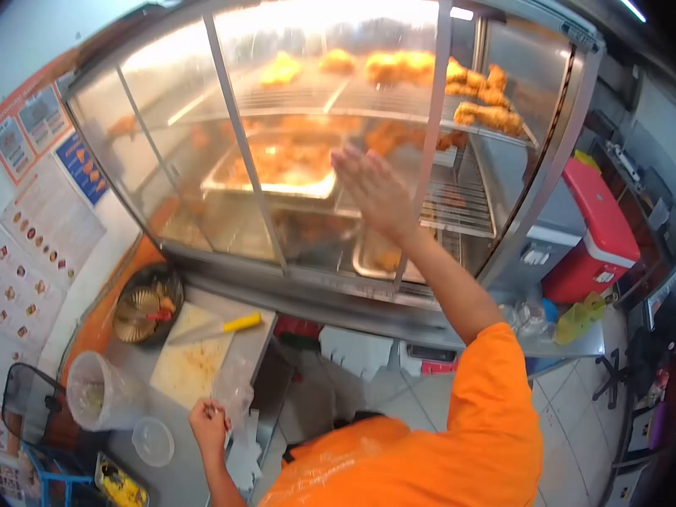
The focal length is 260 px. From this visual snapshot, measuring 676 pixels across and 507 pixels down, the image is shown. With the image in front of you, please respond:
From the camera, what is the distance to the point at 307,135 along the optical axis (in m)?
0.662

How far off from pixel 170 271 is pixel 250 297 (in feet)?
1.136

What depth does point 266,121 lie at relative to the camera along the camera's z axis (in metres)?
0.712

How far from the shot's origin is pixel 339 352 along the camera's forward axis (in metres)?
1.209

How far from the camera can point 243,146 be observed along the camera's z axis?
0.385 metres

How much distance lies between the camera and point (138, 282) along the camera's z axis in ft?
2.760

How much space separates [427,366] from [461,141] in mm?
1127

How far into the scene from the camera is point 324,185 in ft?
1.685

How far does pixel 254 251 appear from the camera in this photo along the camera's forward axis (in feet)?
2.494

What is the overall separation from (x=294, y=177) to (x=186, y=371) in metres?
0.691

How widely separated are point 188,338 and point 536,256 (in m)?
1.117

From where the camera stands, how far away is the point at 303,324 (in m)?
1.420

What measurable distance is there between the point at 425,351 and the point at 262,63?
56.93 inches

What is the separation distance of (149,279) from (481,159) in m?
1.248

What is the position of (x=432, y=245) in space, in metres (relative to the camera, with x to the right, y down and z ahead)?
(0.152, -0.013, 0.399)

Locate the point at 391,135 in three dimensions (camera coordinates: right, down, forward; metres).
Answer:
(0.145, -0.313, 0.630)

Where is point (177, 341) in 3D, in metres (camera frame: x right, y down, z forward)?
(-0.548, 0.307, 0.737)

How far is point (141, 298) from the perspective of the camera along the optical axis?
2.621 ft
